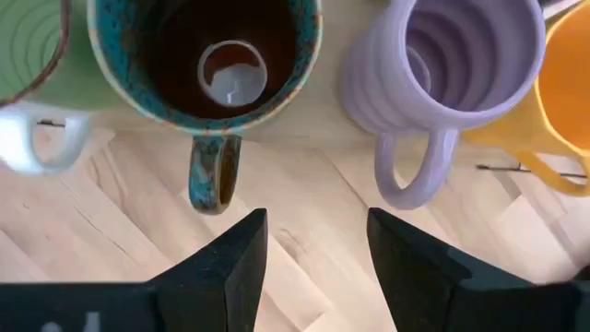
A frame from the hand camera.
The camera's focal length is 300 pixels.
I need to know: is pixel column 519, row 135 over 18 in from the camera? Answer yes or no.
no

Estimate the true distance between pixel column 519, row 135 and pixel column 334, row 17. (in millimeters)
171 mm

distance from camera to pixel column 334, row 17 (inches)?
10.2 in

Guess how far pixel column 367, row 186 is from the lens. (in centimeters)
30.9 cm

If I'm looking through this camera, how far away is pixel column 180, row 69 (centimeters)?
20.2 cm

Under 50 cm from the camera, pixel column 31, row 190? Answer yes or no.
yes

